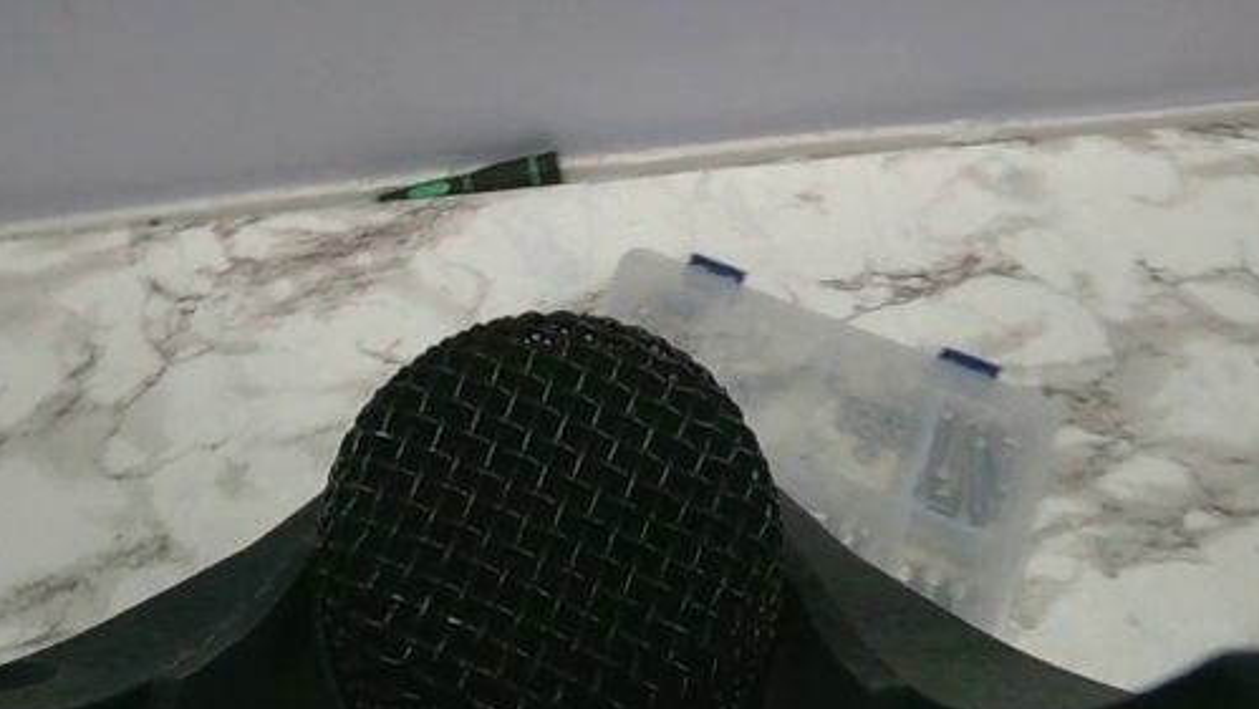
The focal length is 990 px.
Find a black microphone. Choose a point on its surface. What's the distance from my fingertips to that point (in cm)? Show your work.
Where the fingertips would meet: at (561, 493), depth: about 14.9 cm
Black microphone: at (551, 533), depth: about 10.5 cm
Forward = object depth - fingertip depth = 10.5 - 14.9 = -4.4 cm
Right of the fingertips: about 0.1 cm
Down from the fingertips: about -0.1 cm
Straight-line distance = sqrt(forward^2 + right^2 + down^2) = sqrt((-4.4)^2 + 0.1^2 + (-0.1)^2) = 4.4 cm
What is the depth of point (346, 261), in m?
0.490
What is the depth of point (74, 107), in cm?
44.1
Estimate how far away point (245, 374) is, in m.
0.465
